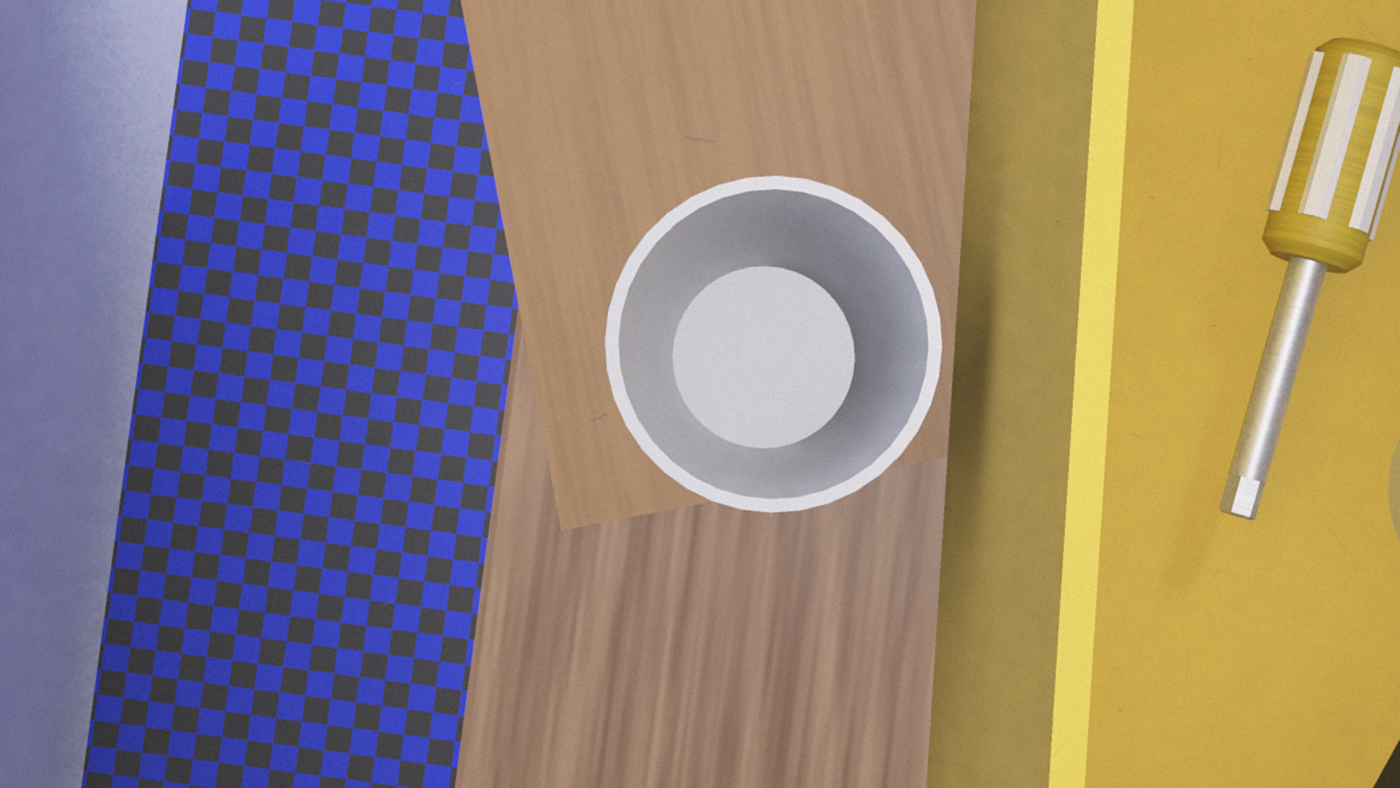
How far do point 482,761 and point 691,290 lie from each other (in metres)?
0.137

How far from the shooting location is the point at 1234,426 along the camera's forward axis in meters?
0.667

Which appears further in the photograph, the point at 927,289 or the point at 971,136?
the point at 971,136

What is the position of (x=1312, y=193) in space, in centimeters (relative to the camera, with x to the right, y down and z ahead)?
(15.5, -5.1, 64.1)

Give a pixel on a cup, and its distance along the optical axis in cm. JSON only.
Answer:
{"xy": [773, 344], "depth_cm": 66.6}

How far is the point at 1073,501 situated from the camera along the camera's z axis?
0.450 meters

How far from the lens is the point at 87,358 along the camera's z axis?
4.351 feet

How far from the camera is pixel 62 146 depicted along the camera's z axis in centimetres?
122.2

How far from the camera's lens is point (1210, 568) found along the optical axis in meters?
0.666

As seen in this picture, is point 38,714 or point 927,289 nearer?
point 927,289

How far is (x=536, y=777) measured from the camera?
2.193 ft

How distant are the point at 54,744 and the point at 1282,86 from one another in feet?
2.953

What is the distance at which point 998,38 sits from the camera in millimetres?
612

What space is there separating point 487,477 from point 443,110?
21.2 cm

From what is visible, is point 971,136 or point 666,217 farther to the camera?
point 971,136

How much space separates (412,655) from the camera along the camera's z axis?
144.3 cm

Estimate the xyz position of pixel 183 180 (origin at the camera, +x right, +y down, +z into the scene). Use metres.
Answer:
(-0.296, -0.122, 1.448)

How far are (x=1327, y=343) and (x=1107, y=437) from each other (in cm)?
6.3
